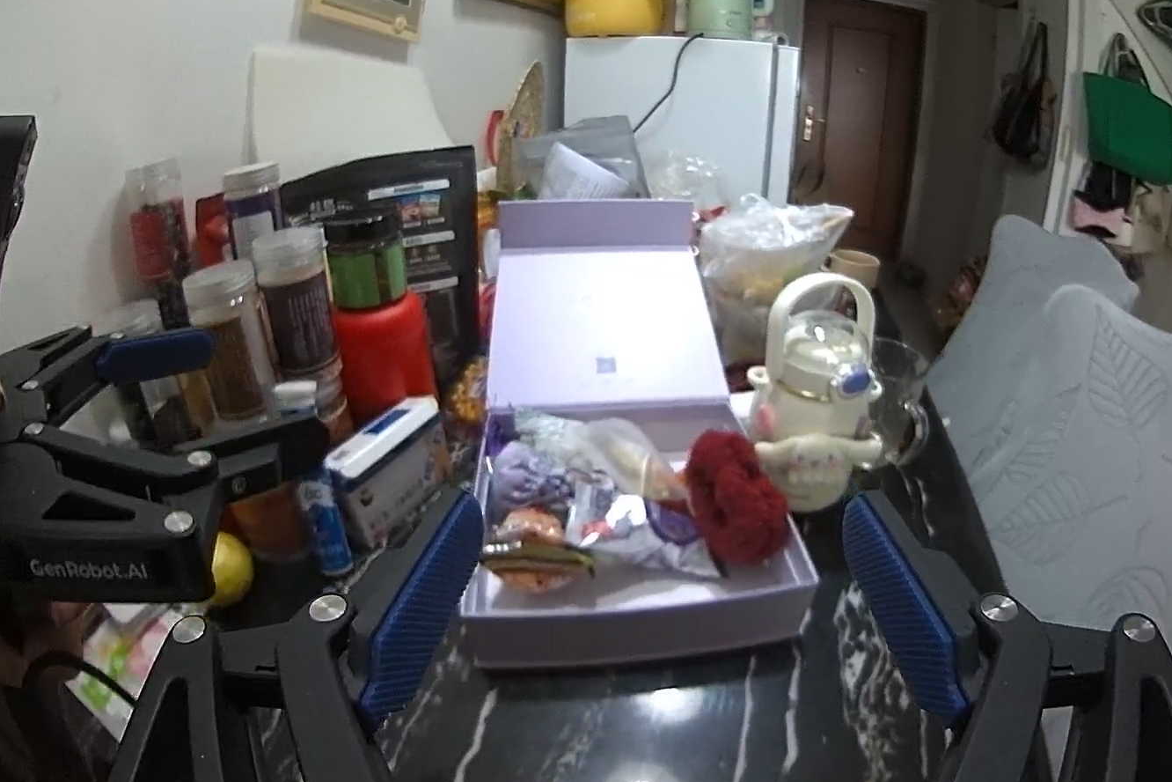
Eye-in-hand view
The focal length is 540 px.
Query: Which way should the camera turn, right or left, for the white plush-covered bottle at (816, 414) to leave the frame before whatever is at the centre of the current view does?
Result: left
Query: To decrease the gap between the white plush-covered bottle at (816, 414) and the purple pouch by moving only the white plush-covered bottle at (816, 414), do I sweep it right or left in the image?
Result: left
Query: Does moving the red fuzzy scrunchie rightward, as the camera sees it, eat into the gap between it and the purple pouch?
Result: no
